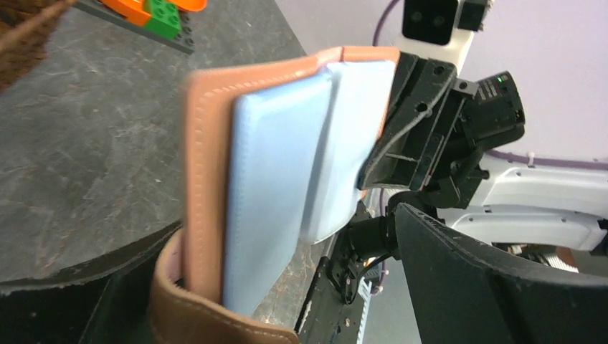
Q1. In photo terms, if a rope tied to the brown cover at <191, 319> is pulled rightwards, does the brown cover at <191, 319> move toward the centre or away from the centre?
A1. Toward the centre

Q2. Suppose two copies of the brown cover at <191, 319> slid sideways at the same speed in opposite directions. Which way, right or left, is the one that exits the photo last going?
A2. Right

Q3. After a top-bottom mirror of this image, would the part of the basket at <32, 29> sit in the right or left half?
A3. Left

